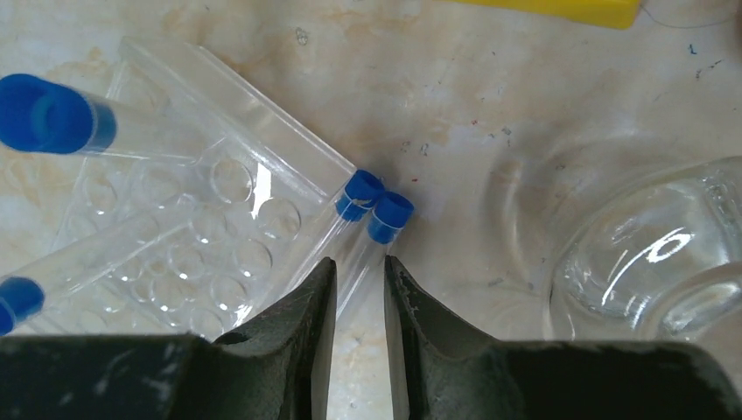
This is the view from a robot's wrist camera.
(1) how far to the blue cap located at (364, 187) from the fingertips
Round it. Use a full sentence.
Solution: The blue cap located at (364, 187) is located 3 centimeters from the end effector's fingertips.
